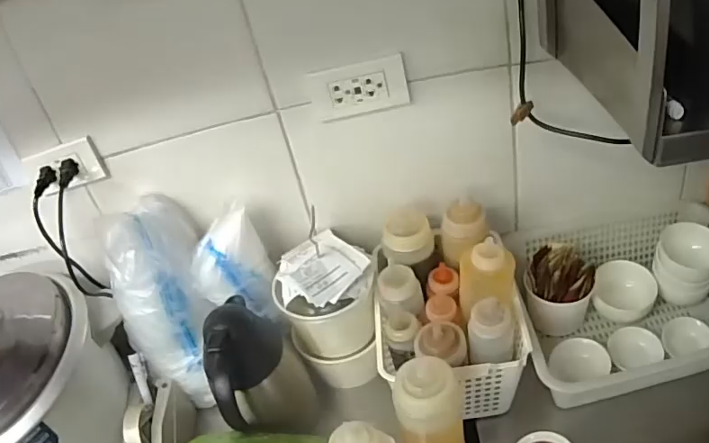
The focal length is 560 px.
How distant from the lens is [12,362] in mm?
626

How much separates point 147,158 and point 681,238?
793 mm

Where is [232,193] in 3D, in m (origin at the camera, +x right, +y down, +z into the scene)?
(-0.171, -0.039, 0.763)

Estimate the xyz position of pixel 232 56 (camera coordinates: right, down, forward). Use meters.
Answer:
(-0.146, -0.201, 0.641)

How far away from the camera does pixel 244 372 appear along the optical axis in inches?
25.44

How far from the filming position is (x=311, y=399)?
0.746 metres

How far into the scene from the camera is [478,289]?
0.651 metres

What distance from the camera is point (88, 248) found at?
79.0cm

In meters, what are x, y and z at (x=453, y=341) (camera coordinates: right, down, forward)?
(0.116, 0.139, 0.629)

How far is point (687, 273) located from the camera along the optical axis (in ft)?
2.412

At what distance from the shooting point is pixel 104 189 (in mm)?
745

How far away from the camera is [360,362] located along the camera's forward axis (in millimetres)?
736

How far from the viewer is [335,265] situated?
2.265 ft
